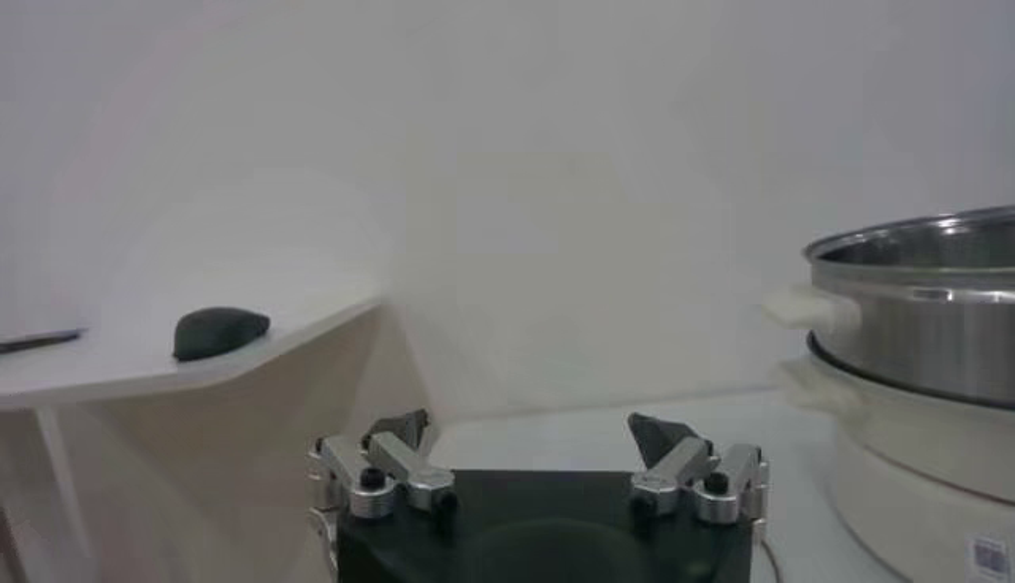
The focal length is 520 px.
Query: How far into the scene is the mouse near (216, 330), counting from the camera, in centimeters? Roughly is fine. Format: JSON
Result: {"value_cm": 50}
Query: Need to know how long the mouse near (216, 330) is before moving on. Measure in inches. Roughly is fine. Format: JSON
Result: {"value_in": 4}
